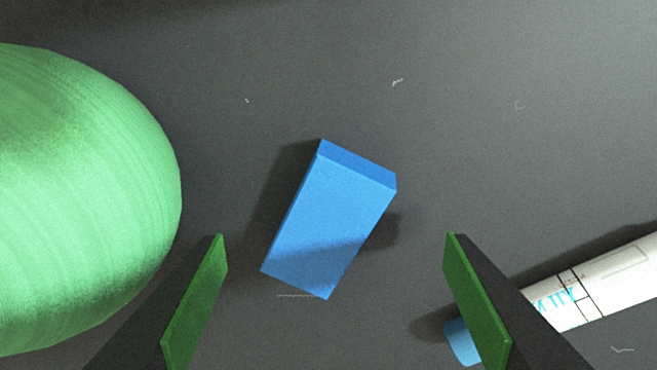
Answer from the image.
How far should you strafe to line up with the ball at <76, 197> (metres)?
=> Left 0.045 metres.
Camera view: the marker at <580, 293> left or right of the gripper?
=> Right.
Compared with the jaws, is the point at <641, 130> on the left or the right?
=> Right.
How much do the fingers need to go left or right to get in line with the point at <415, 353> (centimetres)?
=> Right 3.1 centimetres.
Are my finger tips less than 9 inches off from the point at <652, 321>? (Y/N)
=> Y.
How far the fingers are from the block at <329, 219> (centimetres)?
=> Approx. 0.9 centimetres.
